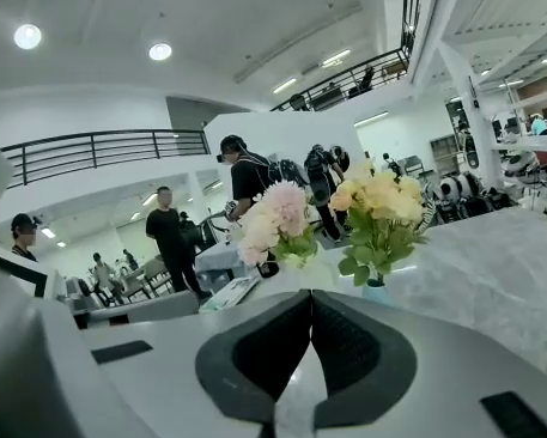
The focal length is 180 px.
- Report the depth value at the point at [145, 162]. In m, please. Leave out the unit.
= 3.72
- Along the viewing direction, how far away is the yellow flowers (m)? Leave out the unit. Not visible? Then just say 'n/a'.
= 0.22
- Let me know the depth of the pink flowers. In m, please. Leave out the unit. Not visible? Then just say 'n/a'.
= 0.24
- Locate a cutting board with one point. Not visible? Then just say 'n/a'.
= n/a
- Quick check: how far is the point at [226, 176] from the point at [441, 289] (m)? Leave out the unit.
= 5.07
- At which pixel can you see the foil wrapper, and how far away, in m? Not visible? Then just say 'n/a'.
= n/a
